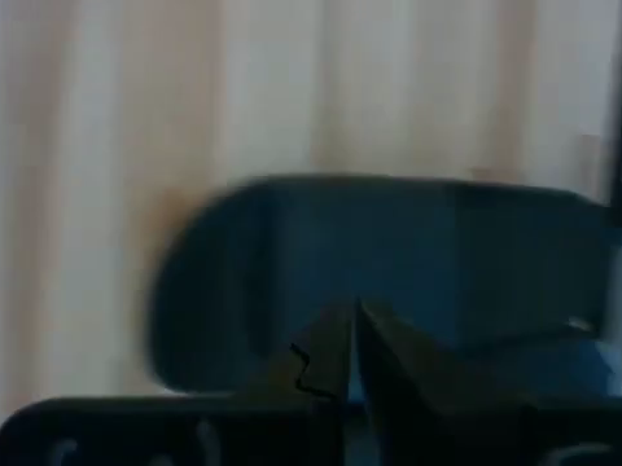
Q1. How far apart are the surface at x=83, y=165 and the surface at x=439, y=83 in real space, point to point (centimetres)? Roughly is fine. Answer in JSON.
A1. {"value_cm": 18}

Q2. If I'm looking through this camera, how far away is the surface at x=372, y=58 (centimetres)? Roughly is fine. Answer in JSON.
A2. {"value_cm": 22}

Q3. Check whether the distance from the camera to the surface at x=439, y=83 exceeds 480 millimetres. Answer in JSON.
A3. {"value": false}

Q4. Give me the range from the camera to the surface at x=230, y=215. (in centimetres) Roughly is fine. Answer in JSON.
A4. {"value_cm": 19}

